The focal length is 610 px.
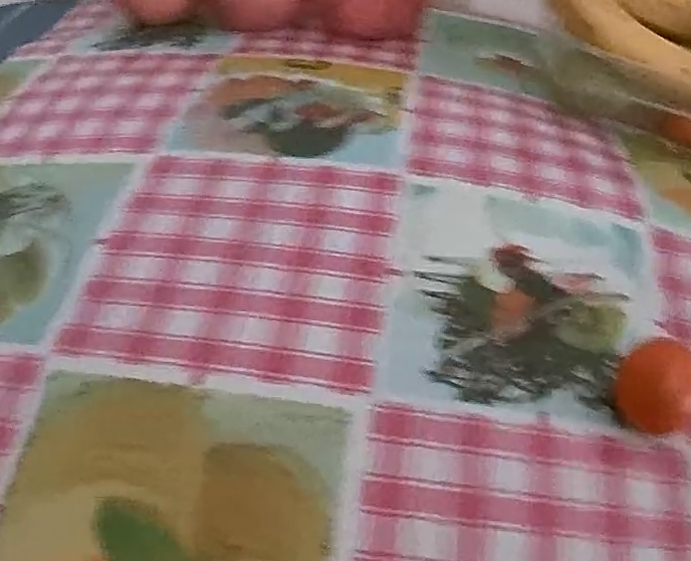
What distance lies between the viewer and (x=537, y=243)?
0.878ft

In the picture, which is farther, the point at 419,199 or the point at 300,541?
the point at 419,199

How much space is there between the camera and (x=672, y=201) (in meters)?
0.301

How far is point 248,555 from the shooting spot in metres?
0.166

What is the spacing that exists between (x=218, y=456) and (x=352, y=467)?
0.044 meters

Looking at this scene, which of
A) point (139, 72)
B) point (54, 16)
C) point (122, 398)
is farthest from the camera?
point (54, 16)

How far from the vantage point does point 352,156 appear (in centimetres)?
29.9

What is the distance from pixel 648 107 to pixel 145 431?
335 millimetres

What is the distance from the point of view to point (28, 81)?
362 mm

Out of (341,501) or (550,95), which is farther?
(550,95)

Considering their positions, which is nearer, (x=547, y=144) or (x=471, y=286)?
(x=471, y=286)

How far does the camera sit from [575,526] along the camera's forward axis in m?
0.178

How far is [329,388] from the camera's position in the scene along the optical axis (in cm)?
20.9

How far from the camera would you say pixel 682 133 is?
1.153 ft

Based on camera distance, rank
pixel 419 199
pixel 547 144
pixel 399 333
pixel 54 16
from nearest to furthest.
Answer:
pixel 399 333 → pixel 419 199 → pixel 547 144 → pixel 54 16

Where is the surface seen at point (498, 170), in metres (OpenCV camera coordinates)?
(0.075, -0.058, 0.300)

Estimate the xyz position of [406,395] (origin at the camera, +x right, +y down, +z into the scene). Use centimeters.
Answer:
(2.1, 4.0, 20.9)

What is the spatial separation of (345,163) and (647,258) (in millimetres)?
151

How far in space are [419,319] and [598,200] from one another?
128 mm

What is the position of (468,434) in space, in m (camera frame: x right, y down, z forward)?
(0.042, 0.052, 0.200)

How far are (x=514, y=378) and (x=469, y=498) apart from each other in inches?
2.11

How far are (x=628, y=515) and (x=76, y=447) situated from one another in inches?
7.52

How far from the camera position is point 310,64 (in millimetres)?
370
